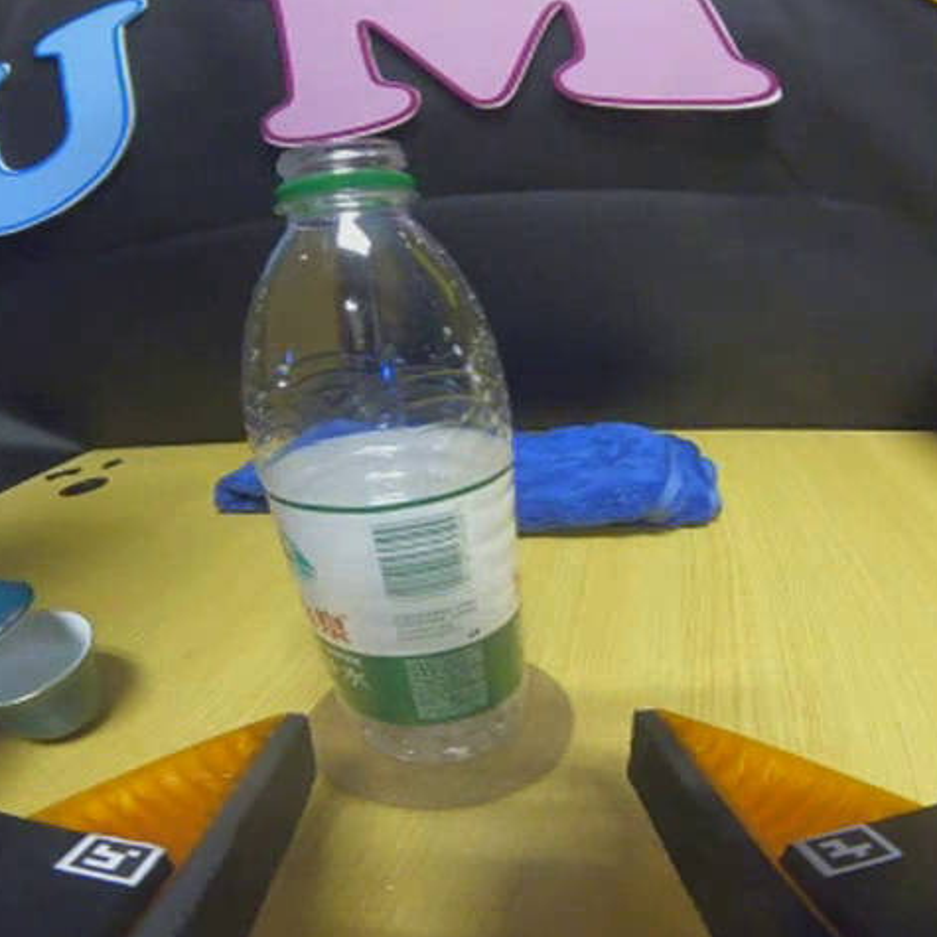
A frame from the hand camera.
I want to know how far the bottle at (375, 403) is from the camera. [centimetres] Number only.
14.9
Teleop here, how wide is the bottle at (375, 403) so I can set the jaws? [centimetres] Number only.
6.6
